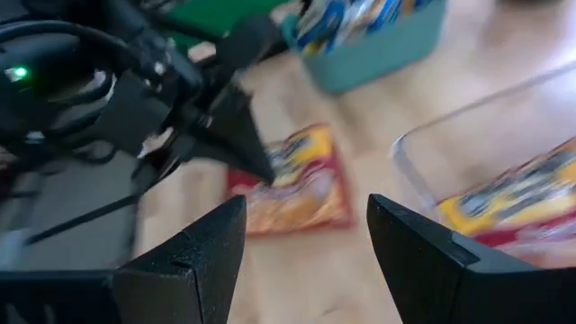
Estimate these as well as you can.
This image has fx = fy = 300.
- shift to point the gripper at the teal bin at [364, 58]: 8.6 cm to the right; 4.5 cm up
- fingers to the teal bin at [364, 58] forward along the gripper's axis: 29.4 cm
